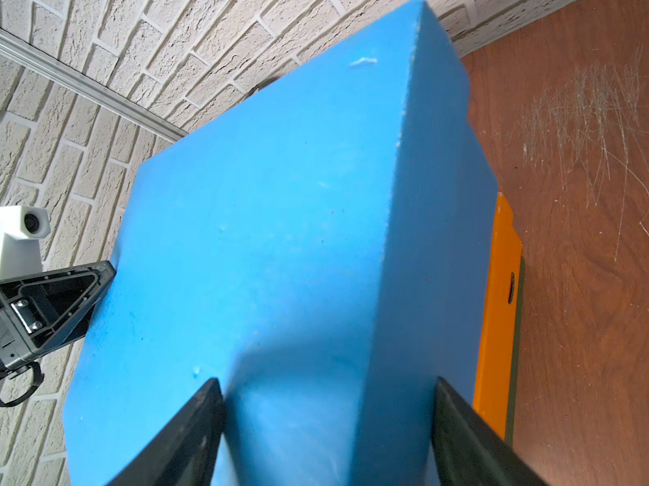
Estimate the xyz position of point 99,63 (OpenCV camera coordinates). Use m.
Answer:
(-0.532, -0.397, 0.653)

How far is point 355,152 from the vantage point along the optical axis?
0.085 metres

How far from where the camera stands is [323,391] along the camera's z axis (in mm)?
74

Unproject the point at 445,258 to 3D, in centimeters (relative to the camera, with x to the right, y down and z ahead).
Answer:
(4.2, 0.5, 9.5)

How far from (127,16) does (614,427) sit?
3.039 feet

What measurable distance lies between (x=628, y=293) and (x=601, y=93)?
232 millimetres

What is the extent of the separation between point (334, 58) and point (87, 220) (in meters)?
0.827

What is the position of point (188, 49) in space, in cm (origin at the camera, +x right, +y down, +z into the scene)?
(-29.4, -39.1, 59.2)

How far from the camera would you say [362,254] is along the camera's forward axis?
0.076 m

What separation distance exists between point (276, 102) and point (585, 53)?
0.470 m

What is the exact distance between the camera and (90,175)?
69.7 cm

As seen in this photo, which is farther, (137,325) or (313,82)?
(137,325)

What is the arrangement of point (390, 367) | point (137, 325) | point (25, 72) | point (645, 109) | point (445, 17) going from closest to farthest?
1. point (390, 367)
2. point (137, 325)
3. point (645, 109)
4. point (445, 17)
5. point (25, 72)

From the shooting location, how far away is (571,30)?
0.371 meters

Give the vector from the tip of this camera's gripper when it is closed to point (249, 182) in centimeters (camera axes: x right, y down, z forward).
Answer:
(-3.7, -7.5, 2.8)

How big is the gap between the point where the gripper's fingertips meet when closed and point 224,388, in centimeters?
4.0

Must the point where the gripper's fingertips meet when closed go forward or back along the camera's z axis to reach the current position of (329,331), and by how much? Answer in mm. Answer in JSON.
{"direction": "back", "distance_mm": 19}

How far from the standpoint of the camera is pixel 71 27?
574 millimetres

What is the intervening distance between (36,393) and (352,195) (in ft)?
2.744

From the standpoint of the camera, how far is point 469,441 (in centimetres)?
7.4

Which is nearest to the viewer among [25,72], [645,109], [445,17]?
[645,109]

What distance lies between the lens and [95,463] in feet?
0.557

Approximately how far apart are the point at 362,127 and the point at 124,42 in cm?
76.8

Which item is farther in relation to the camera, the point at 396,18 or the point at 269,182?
the point at 269,182

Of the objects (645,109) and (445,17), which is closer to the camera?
(645,109)

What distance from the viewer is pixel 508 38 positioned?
0.427 meters

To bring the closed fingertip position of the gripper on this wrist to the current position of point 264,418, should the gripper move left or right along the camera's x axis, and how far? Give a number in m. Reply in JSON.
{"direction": "left", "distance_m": 0.021}
